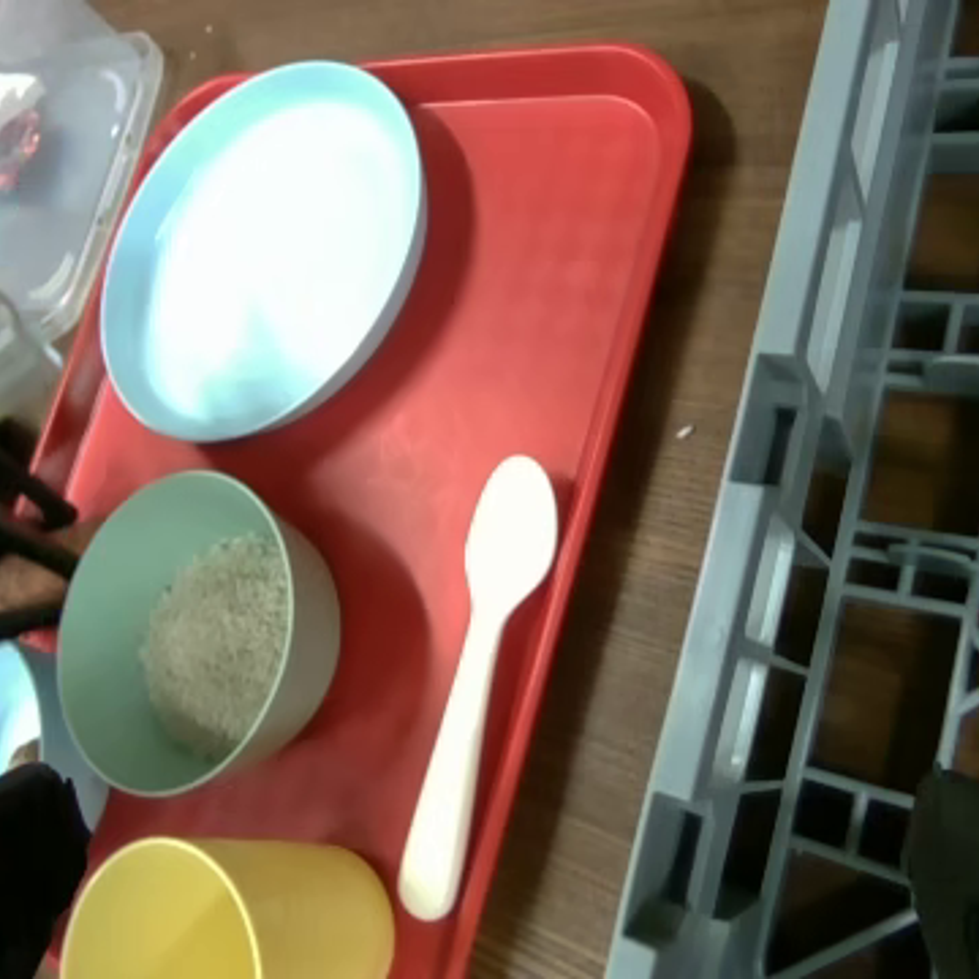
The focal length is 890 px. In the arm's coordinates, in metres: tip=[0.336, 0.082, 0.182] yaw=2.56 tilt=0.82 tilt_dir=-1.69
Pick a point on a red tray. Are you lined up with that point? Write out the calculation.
Red tray: pixel (556, 126)
Spot straight below the gripper: (695, 784)
Offset right in the picture ≈ -0.064 m
Offset up in the picture ≈ 0.248 m
Picture right, in the arm's axes = (cos(yaw), sin(yaw)) = (cos(2.56), sin(2.56)) = (-0.836, 0.549)
Picture up, in the arm's axes = (-sin(yaw), cos(yaw)) = (-0.549, -0.836)
Move = offset right × picture right + offset up × picture up = -0.064 × (-0.836, 0.549) + 0.248 × (-0.549, -0.836) = (-0.083, -0.242) m
New position = tip + move = (0.336, 0.082) + (-0.083, -0.242) = (0.253, -0.160) m
Length of the move = √((-0.083)² + (-0.242)²) = 0.256 m
Lined up (within 0.02 m)? 0.256 ≥ 0.02, so no
